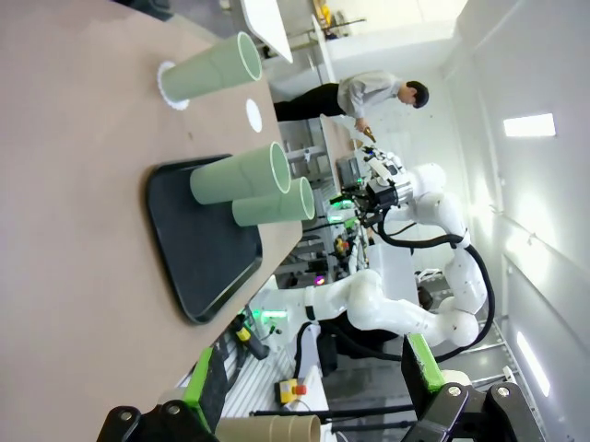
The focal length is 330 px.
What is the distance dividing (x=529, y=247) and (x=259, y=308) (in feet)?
10.655

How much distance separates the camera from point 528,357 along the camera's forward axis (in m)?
2.914

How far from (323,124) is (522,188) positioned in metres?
2.354

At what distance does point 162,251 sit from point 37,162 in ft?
0.728

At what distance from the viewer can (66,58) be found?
12.42 inches

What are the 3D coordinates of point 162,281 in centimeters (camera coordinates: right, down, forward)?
(-19.0, 8.0, 45.6)

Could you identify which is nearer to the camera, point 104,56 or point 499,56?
point 104,56

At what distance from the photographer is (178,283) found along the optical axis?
488mm

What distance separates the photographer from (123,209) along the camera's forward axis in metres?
0.406

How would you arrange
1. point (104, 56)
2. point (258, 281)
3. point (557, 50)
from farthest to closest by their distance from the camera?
point (557, 50) → point (258, 281) → point (104, 56)

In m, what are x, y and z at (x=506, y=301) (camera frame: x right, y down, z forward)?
(2.703, 0.962, 3.620)

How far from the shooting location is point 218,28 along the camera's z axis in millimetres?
2786

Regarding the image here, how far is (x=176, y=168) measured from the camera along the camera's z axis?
52.6cm

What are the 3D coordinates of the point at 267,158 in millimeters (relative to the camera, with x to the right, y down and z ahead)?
(-41, -103, 504)

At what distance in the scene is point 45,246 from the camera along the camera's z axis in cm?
28.0

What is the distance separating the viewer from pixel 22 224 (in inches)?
10.05

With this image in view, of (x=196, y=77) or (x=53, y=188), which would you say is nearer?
(x=53, y=188)

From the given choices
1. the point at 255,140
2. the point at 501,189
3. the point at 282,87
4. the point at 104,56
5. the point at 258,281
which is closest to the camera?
the point at 104,56

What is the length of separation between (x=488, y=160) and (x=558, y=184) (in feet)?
5.026

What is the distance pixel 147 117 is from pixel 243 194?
20.2 centimetres

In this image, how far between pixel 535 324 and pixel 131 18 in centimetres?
405.5

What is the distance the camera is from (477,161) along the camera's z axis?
13.623 feet

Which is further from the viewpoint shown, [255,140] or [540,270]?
[540,270]
